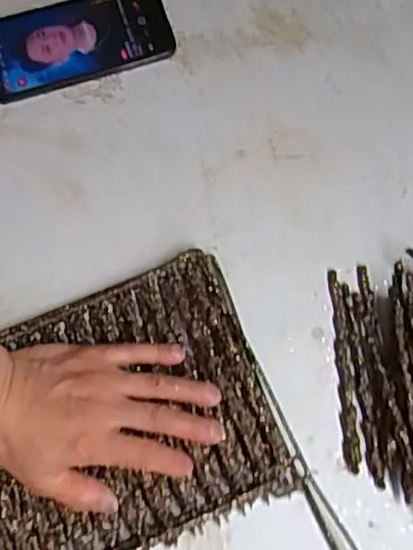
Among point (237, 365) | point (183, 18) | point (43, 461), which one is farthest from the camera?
point (183, 18)

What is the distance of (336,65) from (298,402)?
29.9 cm

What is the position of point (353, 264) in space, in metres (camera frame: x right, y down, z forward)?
(0.121, -0.009, 0.521)

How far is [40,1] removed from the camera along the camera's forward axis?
559 millimetres

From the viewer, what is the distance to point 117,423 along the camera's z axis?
44.7 centimetres

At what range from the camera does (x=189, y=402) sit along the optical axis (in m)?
0.472

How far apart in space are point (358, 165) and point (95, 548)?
0.364 m

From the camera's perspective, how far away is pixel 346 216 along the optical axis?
1.737 feet

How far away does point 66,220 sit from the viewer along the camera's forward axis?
20.92 inches

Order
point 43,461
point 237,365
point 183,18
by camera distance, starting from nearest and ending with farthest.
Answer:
point 43,461 → point 237,365 → point 183,18

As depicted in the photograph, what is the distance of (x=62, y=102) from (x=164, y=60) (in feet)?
0.317

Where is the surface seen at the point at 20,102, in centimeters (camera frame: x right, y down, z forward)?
(-16.2, -15.0, 54.4)

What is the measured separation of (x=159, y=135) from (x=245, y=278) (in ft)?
0.479

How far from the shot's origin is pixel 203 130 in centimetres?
54.5

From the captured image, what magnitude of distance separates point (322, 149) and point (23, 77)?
26.5 centimetres

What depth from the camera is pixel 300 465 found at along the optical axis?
476mm

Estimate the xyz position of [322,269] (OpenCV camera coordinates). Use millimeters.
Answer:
(95, -5, 520)

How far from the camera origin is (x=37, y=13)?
54.6 cm

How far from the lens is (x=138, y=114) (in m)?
0.549

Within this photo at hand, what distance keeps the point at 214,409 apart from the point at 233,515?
0.266 feet

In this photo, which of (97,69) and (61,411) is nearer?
(61,411)

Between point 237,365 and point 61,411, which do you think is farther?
point 237,365

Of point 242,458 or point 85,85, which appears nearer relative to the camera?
point 242,458
